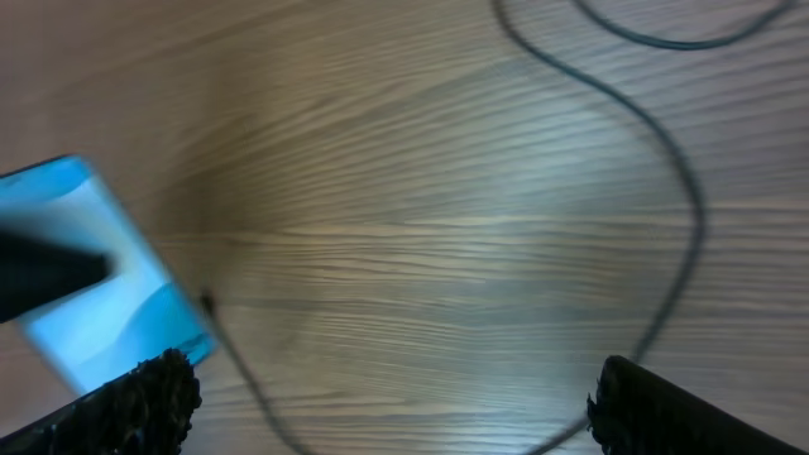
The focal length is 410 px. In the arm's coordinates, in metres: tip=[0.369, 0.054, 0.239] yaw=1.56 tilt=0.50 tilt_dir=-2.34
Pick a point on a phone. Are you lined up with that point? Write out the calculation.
Phone: pixel (108, 326)
Spot straight below the gripper: (517, 242)
Gap right in the image ≈ -0.220 m
Gap up in the image ≈ -0.040 m
Image right, in the arm's axes = (cos(yaw), sin(yaw)) = (cos(1.56), sin(1.56)) = (0.011, 1.000)
Image up, in the arm's axes = (-sin(yaw), cos(yaw)) = (-1.000, 0.011)
Move = gap right × image right + gap up × image up = -0.220 × (0.011, 1.000) + (-0.040) × (-1.000, 0.011) = (0.038, -0.220) m
New position = tip + move = (0.369, 0.054) + (0.038, -0.220) = (0.407, -0.166) m
Length of the move = √(0.038² + (-0.220)²) = 0.223 m
Lined up (within 0.02 m)? 0.223 ≥ 0.02, so no
